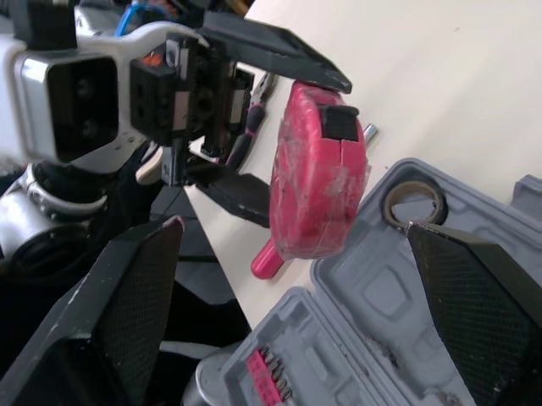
**Quick one: depth of the point at 30,177?**
About 0.251 metres.

**Say the depth of the point at 279,271.**
About 0.311 metres.

**How far does the point at 356,273 lie from the point of view of this shot?**
About 0.246 metres.

**Work out how far the point at 220,355 is from the camera's viewpoint.**
About 0.403 metres.

